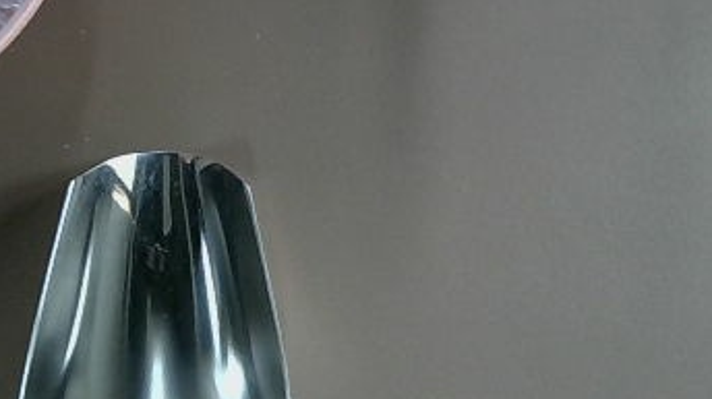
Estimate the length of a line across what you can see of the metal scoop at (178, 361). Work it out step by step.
Actual size ≈ 9.2 cm
Edge pixels: (27, 361), (282, 361)
Size in pixels = 282 − 27 = 255 px
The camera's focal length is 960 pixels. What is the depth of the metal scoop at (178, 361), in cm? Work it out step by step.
Distance from the camera = focal length × actual size ÷ size in pixels = 960 × 9.2 ÷ 255 = 34.6 cm
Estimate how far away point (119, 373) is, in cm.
35.2
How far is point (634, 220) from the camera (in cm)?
39.1
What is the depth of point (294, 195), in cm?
38.7
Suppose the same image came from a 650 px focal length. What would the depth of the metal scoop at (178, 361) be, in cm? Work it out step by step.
Distance from the camera = focal length × actual size ÷ size in pixels = 650 × 9.2 ÷ 255 = 23.5 cm
